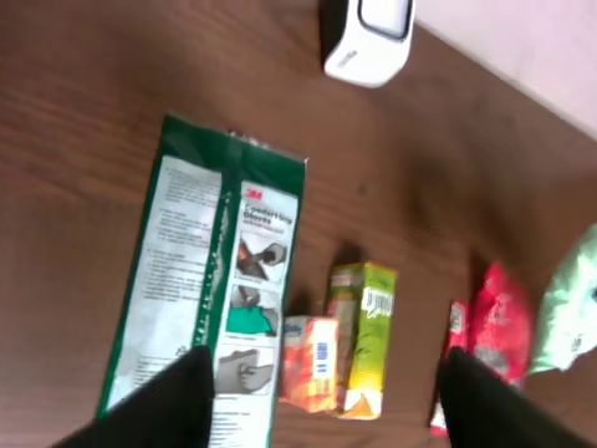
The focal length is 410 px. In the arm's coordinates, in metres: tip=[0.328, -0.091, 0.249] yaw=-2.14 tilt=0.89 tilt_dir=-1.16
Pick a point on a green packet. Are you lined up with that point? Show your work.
Green packet: at (223, 205)
Going straight down, the gripper lands at: (129, 336)
Offset right in the picture ~ 0.063 m
Offset up in the picture ~ 0.109 m
Picture right, in the arm's axes = (cos(yaw), sin(yaw)) = (cos(-2.14), sin(-2.14)) = (-0.539, -0.842)
Picture up, in the arm's axes = (-sin(yaw), cos(yaw)) = (0.842, -0.539)
Move = offset right * picture right + offset up * picture up = 0.063 * (-0.539, -0.842) + 0.109 * (0.842, -0.539) = (0.058, -0.112) m
Target = tip + move = (0.328, -0.091) + (0.058, -0.112) = (0.386, -0.203) m
Length of the move = sqrt(0.058**2 + (-0.112)**2) = 0.126 m
Lined up (within 0.02 m)? 0.126 >= 0.02, so no
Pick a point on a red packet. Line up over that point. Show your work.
Red packet: at (458, 322)
Going straight down, the gripper lands at: (129, 336)
Offset right in the picture ~ 0.368 m
Offset up in the picture ~ 0.012 m
Picture right, in the arm's axes = (cos(yaw), sin(yaw)) = (cos(-2.14), sin(-2.14)) = (-0.539, -0.842)
Picture up, in the arm's axes = (-sin(yaw), cos(yaw)) = (0.842, -0.539)
Move = offset right * picture right + offset up * picture up = 0.368 * (-0.539, -0.842) + 0.012 * (0.842, -0.539) = (-0.188, -0.316) m
Target = tip + move = (0.328, -0.091) + (-0.188, -0.316) = (0.140, -0.407) m
Length of the move = sqrt((-0.188)**2 + (-0.316)**2) = 0.368 m
Lined up already (within 0.02 m)? 0.368 >= 0.02, so no
